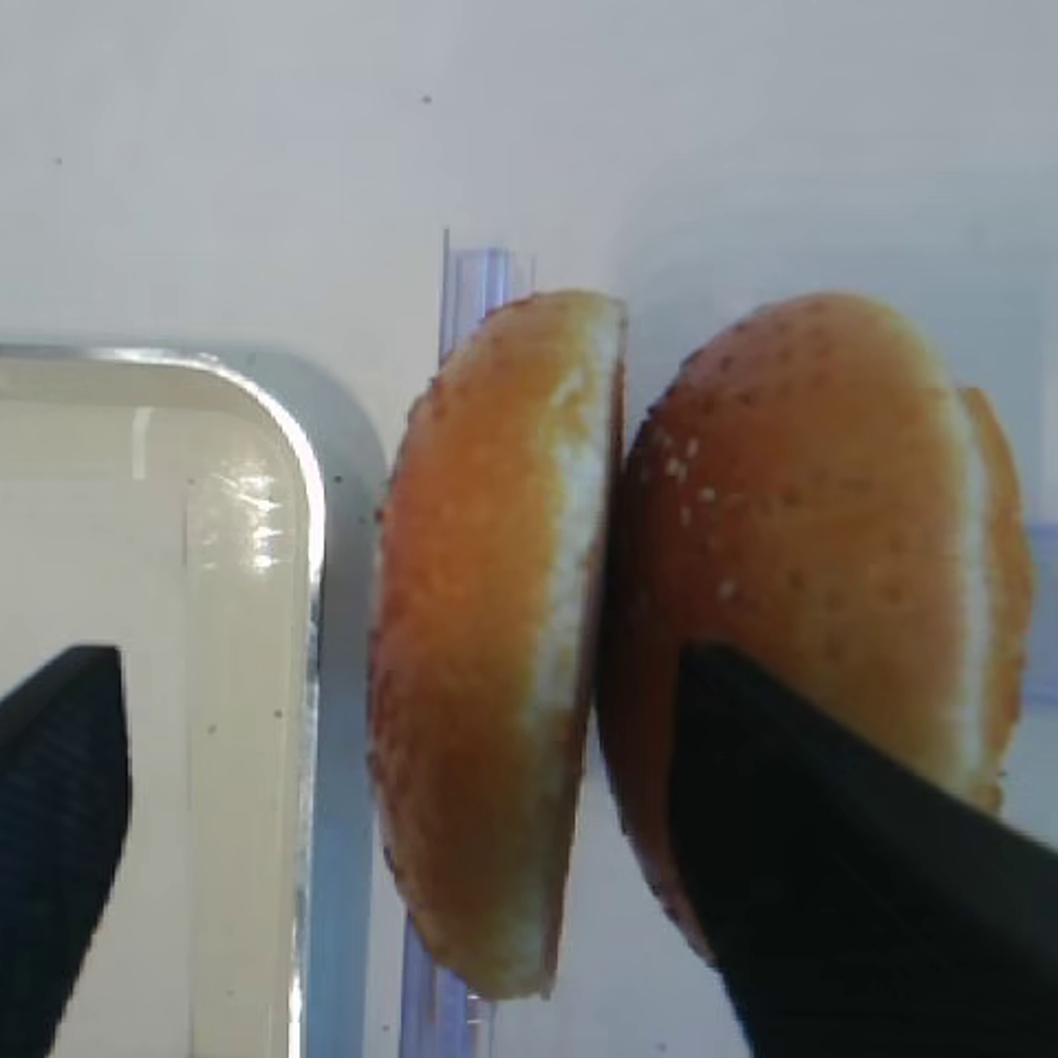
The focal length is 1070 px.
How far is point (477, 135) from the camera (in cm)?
21.0
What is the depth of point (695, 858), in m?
0.11
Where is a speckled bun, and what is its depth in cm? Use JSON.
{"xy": [512, 446], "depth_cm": 11.3}
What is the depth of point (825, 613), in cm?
11.4
